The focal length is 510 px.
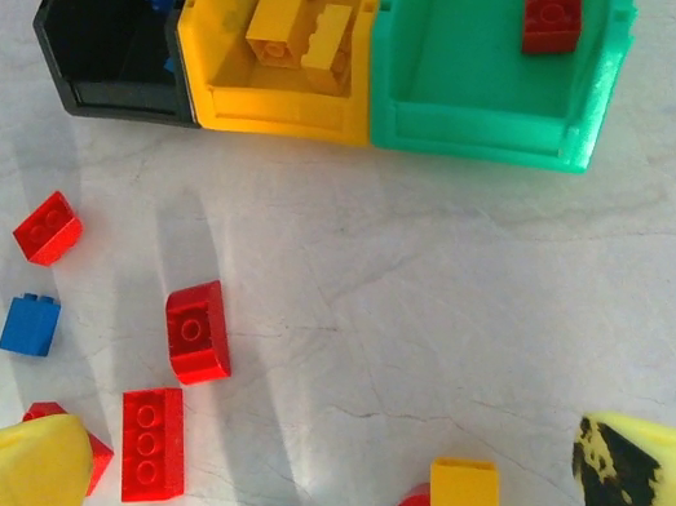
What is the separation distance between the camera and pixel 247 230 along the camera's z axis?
1.136 ft

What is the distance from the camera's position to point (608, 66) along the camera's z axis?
23.9 centimetres

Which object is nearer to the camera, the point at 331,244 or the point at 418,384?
the point at 418,384

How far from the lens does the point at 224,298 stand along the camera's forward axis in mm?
338

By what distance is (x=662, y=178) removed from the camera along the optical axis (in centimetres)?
28.8

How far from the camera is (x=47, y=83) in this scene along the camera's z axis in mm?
433

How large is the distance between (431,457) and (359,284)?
4.20 inches

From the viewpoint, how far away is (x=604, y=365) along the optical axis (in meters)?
0.27

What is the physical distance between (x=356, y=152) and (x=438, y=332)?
0.13m

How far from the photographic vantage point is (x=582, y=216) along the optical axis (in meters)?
0.29

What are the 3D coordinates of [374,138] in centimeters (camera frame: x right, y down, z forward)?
(2.1, -6.8, 30.1)

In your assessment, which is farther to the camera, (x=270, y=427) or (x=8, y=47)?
(x=8, y=47)

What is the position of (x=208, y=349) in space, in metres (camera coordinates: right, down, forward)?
(-0.079, 0.059, 0.307)

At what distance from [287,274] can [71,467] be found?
246 millimetres

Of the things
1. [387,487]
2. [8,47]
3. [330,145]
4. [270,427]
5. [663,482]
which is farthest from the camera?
[8,47]

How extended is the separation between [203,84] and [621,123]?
10.07 inches

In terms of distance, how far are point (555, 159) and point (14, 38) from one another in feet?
1.58

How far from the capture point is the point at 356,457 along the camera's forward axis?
0.957ft

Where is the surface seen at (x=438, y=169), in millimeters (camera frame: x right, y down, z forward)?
(63, -53, 322)

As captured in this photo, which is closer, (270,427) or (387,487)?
(387,487)

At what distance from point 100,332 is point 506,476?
279mm

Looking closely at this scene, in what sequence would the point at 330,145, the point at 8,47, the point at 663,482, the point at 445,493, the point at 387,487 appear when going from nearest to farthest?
the point at 663,482 → the point at 445,493 → the point at 387,487 → the point at 330,145 → the point at 8,47

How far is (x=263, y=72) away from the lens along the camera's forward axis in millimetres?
370
